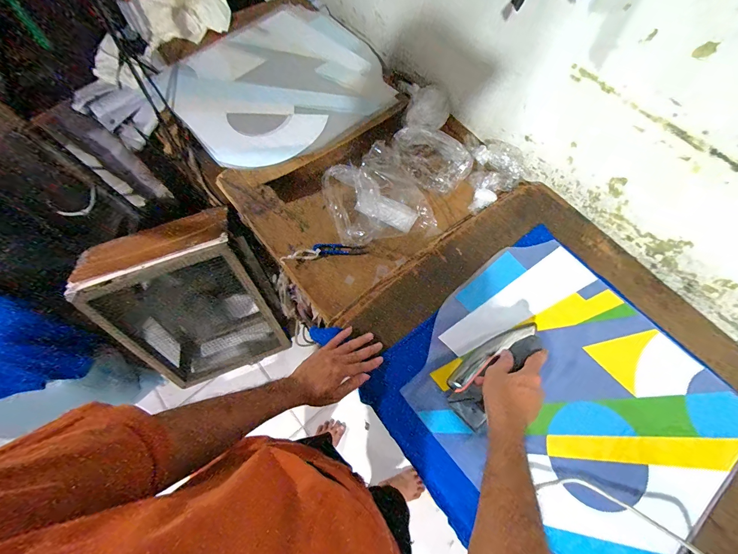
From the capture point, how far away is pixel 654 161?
1.868ft

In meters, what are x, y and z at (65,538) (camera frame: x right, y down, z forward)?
(-0.375, 0.323, 0.397)

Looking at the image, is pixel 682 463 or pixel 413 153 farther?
pixel 413 153

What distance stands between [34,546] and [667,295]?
42.27 inches

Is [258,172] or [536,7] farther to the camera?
[258,172]

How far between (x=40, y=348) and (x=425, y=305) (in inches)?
51.80

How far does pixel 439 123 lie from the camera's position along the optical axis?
0.839 metres

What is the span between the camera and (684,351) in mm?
613

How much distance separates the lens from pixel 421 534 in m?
1.095

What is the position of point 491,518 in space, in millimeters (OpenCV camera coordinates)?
(129, 255, 340)

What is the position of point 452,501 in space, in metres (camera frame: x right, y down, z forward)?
(0.136, 0.364, 0.522)

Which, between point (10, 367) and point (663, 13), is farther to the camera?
point (10, 367)

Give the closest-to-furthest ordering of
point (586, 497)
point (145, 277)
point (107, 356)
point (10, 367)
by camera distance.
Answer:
point (586, 497) < point (145, 277) < point (10, 367) < point (107, 356)

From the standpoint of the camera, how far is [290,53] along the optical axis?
0.820 m

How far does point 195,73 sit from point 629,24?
93.9cm

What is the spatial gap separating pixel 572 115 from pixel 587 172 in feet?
0.406

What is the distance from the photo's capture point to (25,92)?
3.322 feet

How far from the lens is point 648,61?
0.494 m

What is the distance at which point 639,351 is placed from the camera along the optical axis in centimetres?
61.7

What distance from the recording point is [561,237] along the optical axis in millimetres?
704

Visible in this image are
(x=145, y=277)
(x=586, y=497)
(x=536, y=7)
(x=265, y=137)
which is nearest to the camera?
(x=586, y=497)

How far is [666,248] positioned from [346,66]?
846 mm

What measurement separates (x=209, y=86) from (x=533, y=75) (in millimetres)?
771
